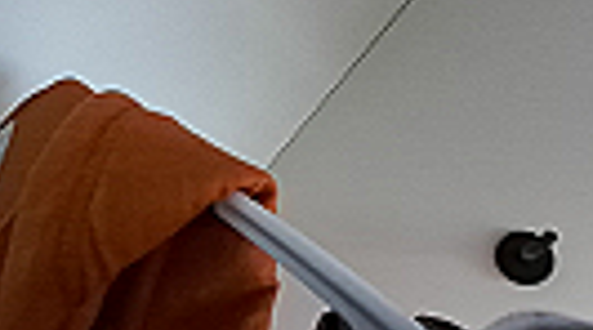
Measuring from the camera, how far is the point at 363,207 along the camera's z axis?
40.0cm

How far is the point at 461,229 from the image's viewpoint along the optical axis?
35.3cm

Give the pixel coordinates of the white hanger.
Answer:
[318, 274]

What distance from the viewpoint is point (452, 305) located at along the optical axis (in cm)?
33.4

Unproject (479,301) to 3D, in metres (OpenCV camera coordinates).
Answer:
(0.150, 0.112, 0.326)

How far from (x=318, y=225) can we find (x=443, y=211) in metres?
0.123

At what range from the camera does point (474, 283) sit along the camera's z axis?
0.333 m

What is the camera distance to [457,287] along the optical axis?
13.30 inches

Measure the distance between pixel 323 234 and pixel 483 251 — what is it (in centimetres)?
14.9

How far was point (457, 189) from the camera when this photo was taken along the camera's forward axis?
1.211 ft

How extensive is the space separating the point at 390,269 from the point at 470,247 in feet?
0.242

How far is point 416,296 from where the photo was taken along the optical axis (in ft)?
1.159

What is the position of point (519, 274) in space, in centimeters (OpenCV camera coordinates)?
(18.2, 8.9, 32.2)

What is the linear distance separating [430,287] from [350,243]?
0.084m

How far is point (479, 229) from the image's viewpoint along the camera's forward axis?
1.139 ft
